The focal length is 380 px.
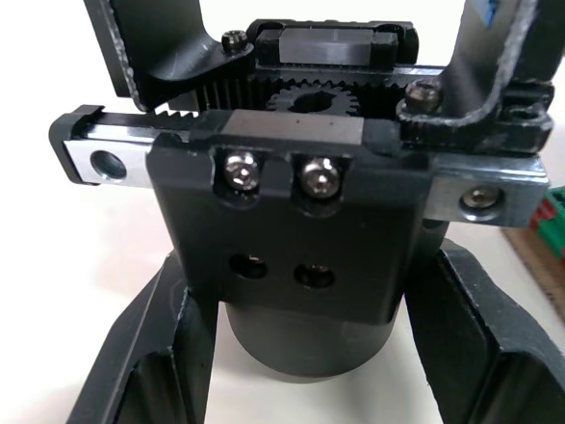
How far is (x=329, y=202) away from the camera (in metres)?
0.056

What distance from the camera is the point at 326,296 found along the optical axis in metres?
0.064

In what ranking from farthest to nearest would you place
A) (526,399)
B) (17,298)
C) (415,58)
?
(17,298), (415,58), (526,399)

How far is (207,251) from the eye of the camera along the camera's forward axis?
0.062 meters

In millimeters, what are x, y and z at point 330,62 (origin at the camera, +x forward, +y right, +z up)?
(73, 9, 29)

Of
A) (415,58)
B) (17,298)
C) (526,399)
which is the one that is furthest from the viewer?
(17,298)

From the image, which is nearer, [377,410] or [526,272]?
[377,410]

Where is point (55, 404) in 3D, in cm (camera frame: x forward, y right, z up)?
(8.8, -5.4, -4.6)

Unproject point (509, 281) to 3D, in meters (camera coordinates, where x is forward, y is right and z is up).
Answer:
(0.118, 0.071, -0.022)

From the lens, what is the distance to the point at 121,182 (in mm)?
65

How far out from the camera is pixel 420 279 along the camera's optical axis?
0.077 metres

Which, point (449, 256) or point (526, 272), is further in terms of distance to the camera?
point (526, 272)

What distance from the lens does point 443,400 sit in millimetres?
70

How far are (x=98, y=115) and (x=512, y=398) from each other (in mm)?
83

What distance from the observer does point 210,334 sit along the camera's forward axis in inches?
3.08

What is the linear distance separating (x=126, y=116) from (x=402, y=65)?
2.07 inches

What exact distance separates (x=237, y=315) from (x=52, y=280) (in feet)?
0.206

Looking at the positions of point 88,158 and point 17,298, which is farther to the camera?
point 17,298

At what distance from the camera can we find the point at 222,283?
0.066 m

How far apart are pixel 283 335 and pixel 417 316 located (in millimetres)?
28

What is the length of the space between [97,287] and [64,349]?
1.8 centimetres

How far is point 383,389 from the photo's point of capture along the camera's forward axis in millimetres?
93

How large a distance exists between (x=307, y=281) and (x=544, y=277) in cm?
9.4
